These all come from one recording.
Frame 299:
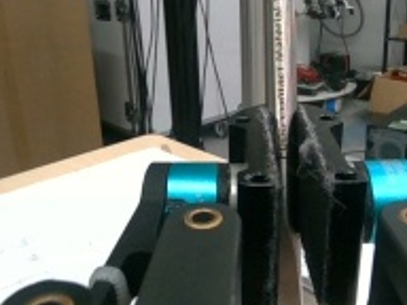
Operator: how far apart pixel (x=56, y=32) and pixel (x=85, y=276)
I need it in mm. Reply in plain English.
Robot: They're about 1687 millimetres apart.
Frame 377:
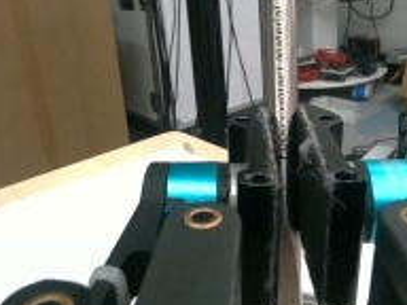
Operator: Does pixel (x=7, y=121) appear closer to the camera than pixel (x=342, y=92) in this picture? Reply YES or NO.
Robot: YES.
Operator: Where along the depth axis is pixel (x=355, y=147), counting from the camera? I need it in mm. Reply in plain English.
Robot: 2349 millimetres from the camera.
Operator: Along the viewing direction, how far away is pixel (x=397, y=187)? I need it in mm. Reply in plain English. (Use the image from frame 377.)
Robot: Depth: 82 millimetres.
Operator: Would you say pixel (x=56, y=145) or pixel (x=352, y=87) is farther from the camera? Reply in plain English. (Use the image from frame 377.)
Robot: That would be pixel (x=352, y=87).
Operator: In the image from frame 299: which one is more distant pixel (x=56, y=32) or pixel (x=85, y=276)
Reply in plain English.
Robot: Pixel (x=56, y=32), it's more distant.
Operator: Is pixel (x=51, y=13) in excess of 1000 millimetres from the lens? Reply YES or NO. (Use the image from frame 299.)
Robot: YES.
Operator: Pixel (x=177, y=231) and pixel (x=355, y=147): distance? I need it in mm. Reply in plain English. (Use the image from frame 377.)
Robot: Roughly 2418 millimetres in a straight line.
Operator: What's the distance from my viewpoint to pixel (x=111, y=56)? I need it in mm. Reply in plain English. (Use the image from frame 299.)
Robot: I'd estimate 2420 millimetres.
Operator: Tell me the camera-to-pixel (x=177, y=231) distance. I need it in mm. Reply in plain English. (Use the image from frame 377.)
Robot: Around 65 millimetres.
